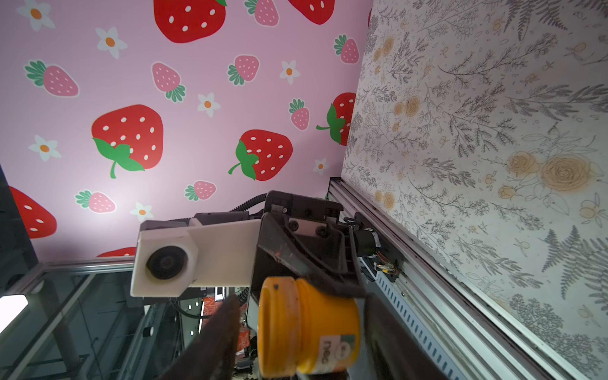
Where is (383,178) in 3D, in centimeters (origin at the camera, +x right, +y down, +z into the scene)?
(20.8, -1.9, 53.7)

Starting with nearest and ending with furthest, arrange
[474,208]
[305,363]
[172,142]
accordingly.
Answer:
[305,363] → [474,208] → [172,142]

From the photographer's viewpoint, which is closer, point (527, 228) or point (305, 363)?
point (305, 363)

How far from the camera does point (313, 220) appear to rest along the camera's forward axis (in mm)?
166

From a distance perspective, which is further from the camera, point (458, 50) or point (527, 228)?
point (458, 50)

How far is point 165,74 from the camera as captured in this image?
1.856 ft

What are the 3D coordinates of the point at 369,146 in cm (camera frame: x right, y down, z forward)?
(19.2, -10.5, 59.2)

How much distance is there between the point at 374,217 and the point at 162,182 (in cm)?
64.3

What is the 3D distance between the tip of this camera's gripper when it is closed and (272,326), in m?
0.018

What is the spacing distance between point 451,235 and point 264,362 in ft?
1.304

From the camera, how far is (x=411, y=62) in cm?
45.5

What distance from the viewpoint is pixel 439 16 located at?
39.2 centimetres

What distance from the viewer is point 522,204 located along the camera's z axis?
0.275 m

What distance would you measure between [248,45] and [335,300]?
0.670 m

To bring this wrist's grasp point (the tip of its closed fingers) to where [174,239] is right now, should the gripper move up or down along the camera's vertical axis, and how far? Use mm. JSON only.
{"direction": "up", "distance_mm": 21}

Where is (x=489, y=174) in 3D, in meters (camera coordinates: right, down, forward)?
(0.278, -0.016, 0.312)

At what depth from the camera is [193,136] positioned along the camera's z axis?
63.7cm

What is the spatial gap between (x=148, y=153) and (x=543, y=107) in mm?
827

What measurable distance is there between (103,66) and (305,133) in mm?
557

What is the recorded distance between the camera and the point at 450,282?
1.221 ft

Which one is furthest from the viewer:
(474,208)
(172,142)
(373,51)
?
(172,142)

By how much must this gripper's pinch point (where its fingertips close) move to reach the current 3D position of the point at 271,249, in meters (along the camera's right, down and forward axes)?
(-0.018, -0.014, 0.036)

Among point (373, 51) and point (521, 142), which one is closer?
point (521, 142)

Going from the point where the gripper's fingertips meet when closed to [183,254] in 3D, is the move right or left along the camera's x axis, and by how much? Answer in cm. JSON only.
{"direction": "left", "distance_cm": 7.4}

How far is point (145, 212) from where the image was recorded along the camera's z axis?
2.236ft

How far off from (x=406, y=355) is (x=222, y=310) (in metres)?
0.064

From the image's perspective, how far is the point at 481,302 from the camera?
324mm
